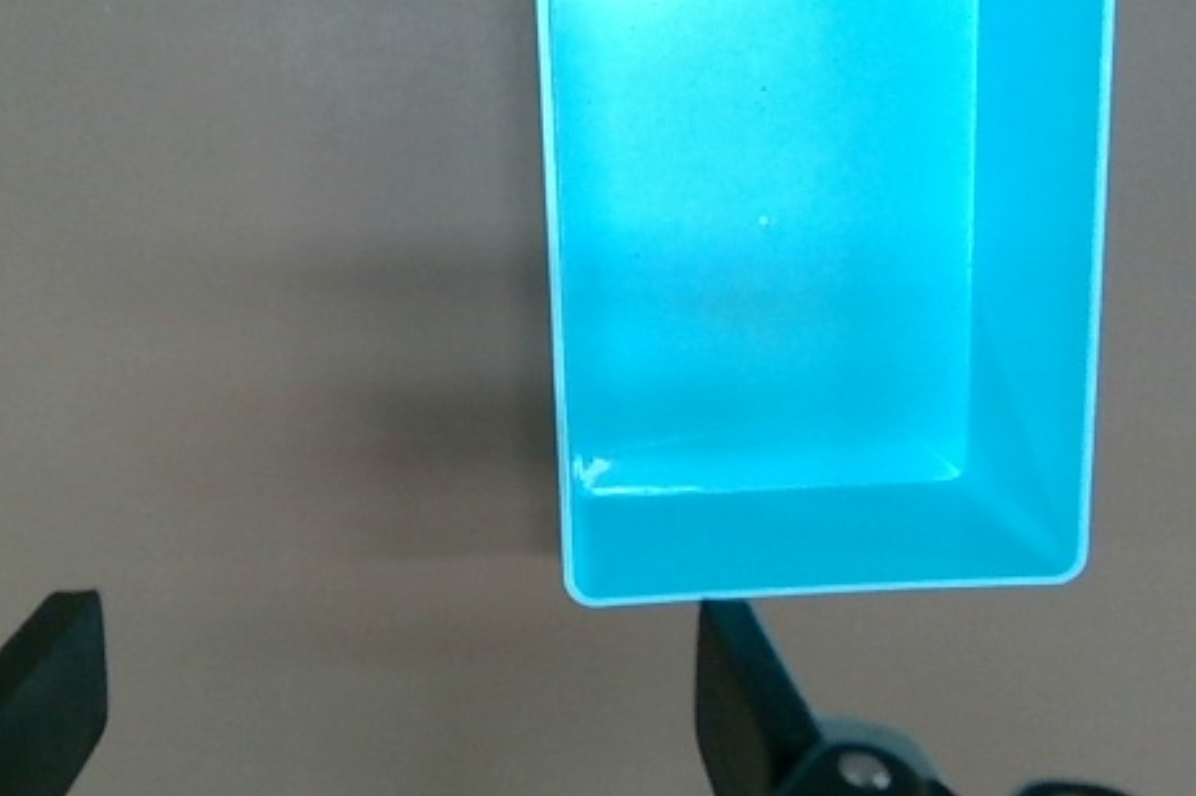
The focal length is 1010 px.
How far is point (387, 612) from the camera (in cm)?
57.8
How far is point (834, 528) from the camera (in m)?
0.515
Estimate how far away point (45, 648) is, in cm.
13.0
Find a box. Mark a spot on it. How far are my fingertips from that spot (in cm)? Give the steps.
Where the fingertips would meet: pixel (410, 625), depth ~ 16.4 cm
Box: pixel (787, 257), depth ~ 53.7 cm
Ahead = object depth - fingertip depth = 53.7 - 16.4 = 37.3 cm
Right of the fingertips ~ 17.6 cm
Down from the fingertips ~ -6.0 cm
Straight-line distance = sqrt(ahead**2 + right**2 + down**2) = sqrt(37.3**2 + 17.6**2 + (-6.0)**2) = 41.7 cm
